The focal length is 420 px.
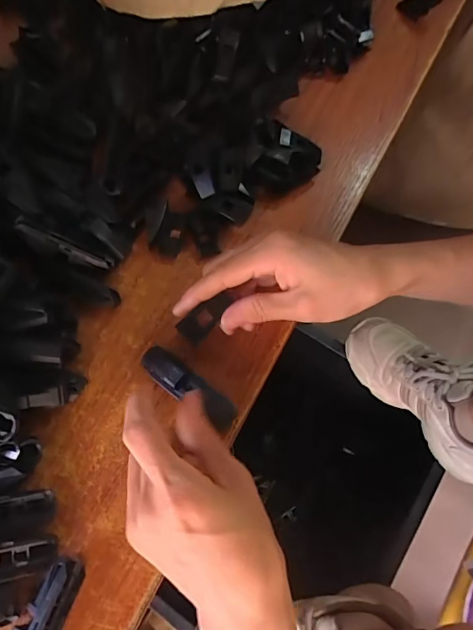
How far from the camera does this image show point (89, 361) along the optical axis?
293 mm

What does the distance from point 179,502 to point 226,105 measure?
0.322 metres

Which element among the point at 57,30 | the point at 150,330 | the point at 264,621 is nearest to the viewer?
the point at 264,621

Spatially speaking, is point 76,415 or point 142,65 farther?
point 142,65

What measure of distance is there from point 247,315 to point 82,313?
125 millimetres

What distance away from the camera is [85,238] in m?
0.309

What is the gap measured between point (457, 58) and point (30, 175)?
67.5 cm

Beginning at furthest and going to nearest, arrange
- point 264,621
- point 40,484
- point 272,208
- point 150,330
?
point 272,208 → point 150,330 → point 40,484 → point 264,621

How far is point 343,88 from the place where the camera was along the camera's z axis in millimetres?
409

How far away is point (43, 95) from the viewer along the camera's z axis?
342mm

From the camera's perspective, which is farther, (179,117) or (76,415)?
(179,117)

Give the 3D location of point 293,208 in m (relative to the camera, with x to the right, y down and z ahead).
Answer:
(0.043, -0.086, 0.353)

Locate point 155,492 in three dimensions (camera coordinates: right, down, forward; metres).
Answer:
(-0.040, 0.085, 0.197)

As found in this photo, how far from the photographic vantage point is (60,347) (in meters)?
0.265

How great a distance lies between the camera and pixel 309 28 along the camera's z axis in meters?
0.395

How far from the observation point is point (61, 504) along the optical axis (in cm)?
25.6

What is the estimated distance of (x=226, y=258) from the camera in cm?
27.4

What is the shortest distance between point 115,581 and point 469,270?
0.989ft

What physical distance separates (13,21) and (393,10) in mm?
384

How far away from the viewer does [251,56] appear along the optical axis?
384mm

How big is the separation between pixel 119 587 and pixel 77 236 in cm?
23.6

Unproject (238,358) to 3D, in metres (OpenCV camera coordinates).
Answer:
(-0.001, 0.032, 0.302)
